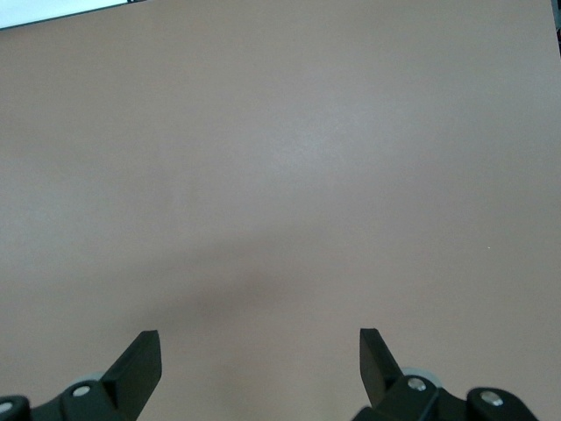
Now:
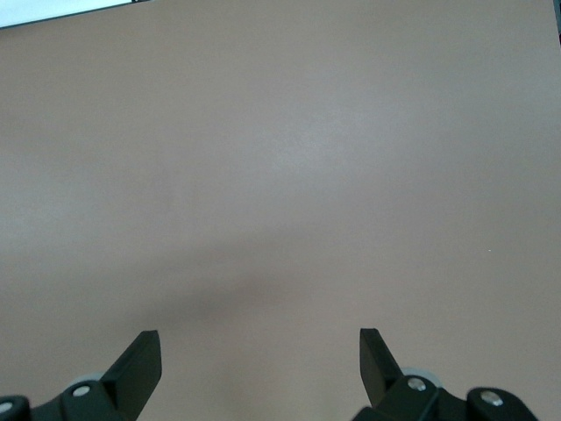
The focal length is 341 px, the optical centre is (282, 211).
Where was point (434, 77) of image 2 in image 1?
[432, 75]
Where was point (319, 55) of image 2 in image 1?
[317, 54]
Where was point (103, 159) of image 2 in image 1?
[102, 159]
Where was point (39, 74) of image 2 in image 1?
[37, 75]
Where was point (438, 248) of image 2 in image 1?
[438, 247]
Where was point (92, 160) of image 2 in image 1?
[90, 161]
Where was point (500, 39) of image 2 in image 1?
[498, 37]
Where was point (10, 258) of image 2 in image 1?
[10, 259]
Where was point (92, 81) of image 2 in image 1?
[90, 81]
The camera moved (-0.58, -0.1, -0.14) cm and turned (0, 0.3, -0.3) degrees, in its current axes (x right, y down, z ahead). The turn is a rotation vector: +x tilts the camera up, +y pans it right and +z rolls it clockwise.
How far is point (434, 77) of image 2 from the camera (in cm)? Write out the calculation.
Match in image 1: (432, 75)
Lens distortion: small
Corrected for the turn = (432, 75) rotated by (0, -0.3, 0.3) degrees = (431, 76)
Shift in x = 431 - 434 = -3 px, too small to triangulate
Depth by eye ≈ 62.2 cm
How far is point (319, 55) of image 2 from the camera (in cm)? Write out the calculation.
Match in image 1: (317, 54)
Lens distortion: small
Corrected for the turn = (317, 54) rotated by (0, -0.3, 0.3) degrees = (316, 54)
Shift in x = 316 - 319 = -3 px, too small to triangulate
Depth by eye ≈ 61.6 cm
